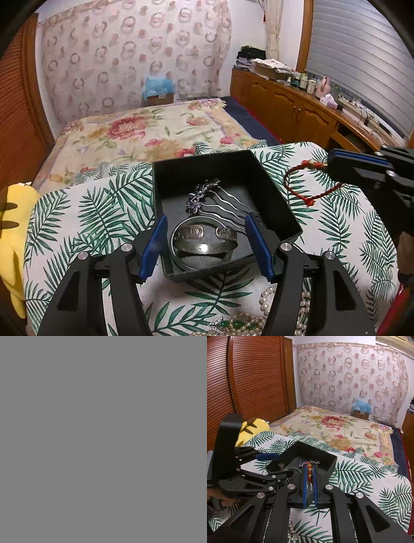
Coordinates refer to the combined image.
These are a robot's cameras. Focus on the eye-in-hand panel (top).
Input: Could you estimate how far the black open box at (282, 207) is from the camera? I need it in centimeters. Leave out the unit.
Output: 15.3
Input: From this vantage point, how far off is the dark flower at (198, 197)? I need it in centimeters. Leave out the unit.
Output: 19.8
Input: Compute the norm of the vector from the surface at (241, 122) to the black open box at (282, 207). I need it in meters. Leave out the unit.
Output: 0.965
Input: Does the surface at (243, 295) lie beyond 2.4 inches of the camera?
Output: yes
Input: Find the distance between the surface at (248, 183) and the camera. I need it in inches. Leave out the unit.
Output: 8.6
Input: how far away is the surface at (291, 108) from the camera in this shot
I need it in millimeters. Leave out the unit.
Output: 1209
